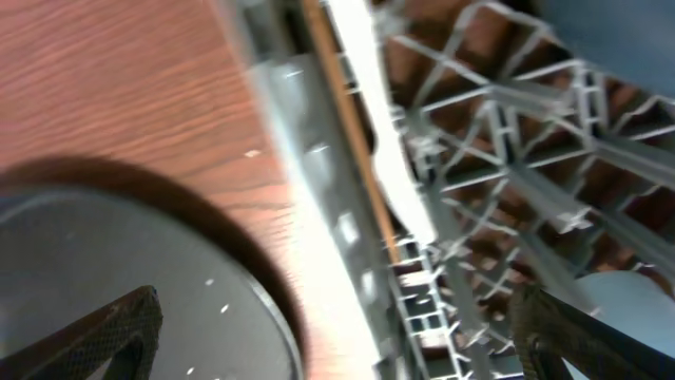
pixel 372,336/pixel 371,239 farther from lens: pixel 371,239
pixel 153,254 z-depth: 295 mm
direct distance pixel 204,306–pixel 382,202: 196 mm
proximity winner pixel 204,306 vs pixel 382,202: pixel 382,202
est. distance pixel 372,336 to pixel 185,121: 196 mm
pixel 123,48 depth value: 238 mm
